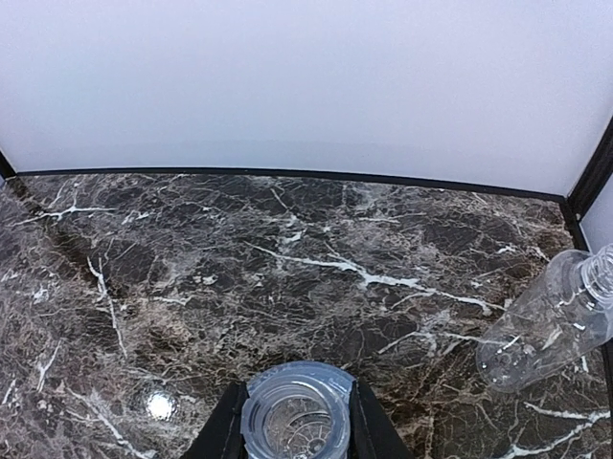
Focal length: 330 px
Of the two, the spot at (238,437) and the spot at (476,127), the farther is the spot at (476,127).
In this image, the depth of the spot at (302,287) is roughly 33.4 cm.
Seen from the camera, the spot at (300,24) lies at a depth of 31.0 cm.
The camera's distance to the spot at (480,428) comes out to 22.1 cm.
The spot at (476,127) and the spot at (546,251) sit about 18.0 cm from each other.
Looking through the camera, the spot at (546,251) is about 32.3 cm away.
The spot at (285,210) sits 40.4 cm from the camera.
